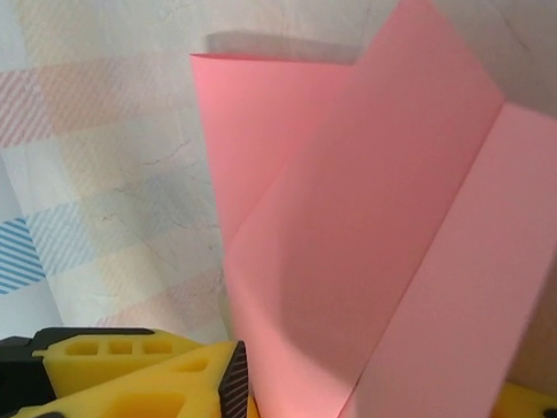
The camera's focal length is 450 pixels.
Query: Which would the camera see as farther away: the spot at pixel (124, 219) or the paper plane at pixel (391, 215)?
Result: the spot at pixel (124, 219)
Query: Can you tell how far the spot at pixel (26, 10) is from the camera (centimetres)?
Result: 22.2 centimetres
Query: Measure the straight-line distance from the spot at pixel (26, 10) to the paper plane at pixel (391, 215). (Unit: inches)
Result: 9.0 inches
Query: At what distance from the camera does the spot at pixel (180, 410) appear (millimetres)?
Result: 69 millimetres
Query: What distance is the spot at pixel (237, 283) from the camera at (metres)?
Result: 0.114 metres
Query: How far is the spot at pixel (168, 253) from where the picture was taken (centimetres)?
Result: 17.5 centimetres
